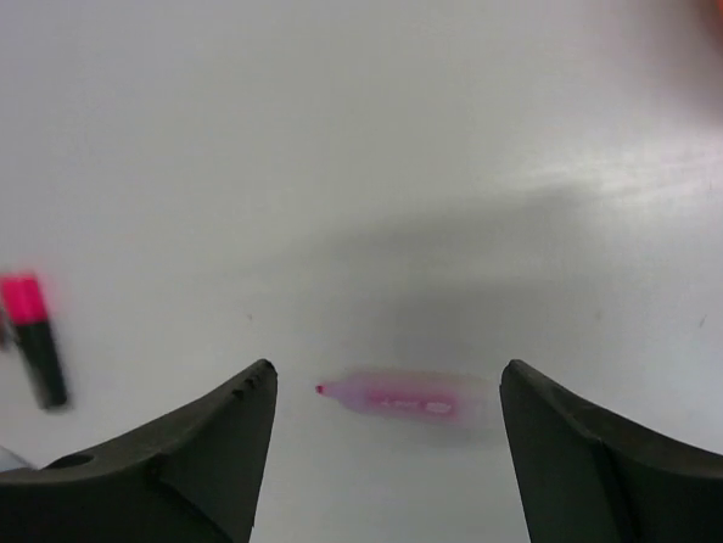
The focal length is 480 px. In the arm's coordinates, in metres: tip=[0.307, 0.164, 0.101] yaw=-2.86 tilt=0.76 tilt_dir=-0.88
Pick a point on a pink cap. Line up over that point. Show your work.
Pink cap: pixel (21, 292)
Going straight down, the gripper lands at: (466, 307)
Error right in the image ≈ -0.344 m
Error up in the image ≈ -0.005 m (measured in the arm's xy plane; from this camera angle, the point appears above the landing spot)
Image right, in the arm's axes = (cos(yaw), sin(yaw)) = (cos(-2.86), sin(-2.86)) = (-0.961, -0.278)
Image up, in the arm's axes = (-sin(yaw), cos(yaw)) = (0.278, -0.961)
Move = error right × image right + error up × image up = -0.344 × (-0.961, -0.278) + (-0.005) × (0.278, -0.961) = (0.329, 0.100) m
Target = tip + move = (0.307, 0.164) + (0.329, 0.100) = (0.636, 0.264) m
Length of the move = √(0.329² + 0.100²) = 0.344 m
Lined up before moving (within 0.02 m)? 0.344 ≥ 0.02, so no
